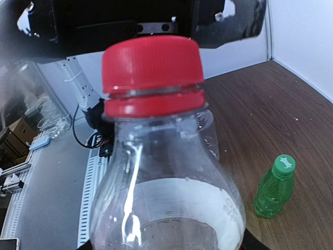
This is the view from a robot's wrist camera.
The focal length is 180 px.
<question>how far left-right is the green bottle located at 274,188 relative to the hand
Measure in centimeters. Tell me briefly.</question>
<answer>Roughly 14.8 cm right for the green bottle located at 274,188.</answer>
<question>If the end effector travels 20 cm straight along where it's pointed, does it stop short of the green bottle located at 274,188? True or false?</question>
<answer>false</answer>
